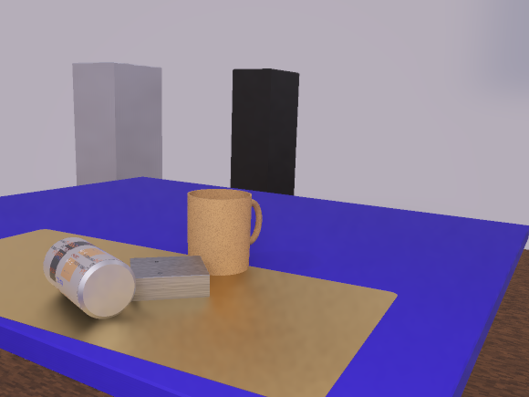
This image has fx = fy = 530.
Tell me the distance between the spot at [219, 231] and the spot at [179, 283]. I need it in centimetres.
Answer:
10.9
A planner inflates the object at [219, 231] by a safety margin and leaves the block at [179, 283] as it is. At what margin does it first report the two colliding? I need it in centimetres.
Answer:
0.6
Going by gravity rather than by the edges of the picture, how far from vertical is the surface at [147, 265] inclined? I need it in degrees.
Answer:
90
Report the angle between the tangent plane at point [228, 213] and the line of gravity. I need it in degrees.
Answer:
1
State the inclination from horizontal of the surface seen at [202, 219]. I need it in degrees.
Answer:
89
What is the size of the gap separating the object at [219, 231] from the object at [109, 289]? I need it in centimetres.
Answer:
12.9
